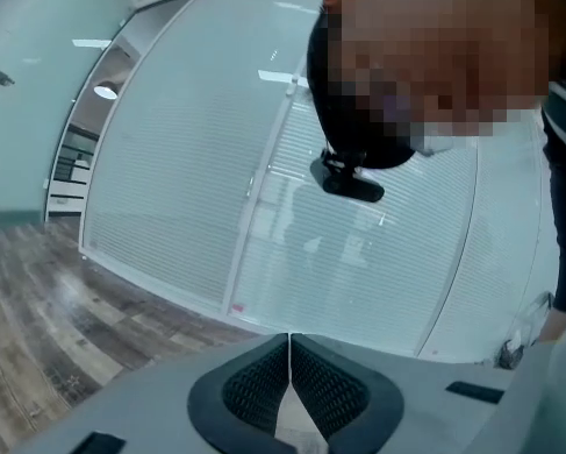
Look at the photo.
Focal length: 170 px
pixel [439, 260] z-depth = 66.6 cm
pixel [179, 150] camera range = 72.5 cm
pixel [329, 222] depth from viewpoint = 68.6 cm
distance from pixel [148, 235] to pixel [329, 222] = 83.5 cm
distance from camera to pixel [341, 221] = 68.4 cm
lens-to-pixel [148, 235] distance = 73.1 cm
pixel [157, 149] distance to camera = 73.4 cm
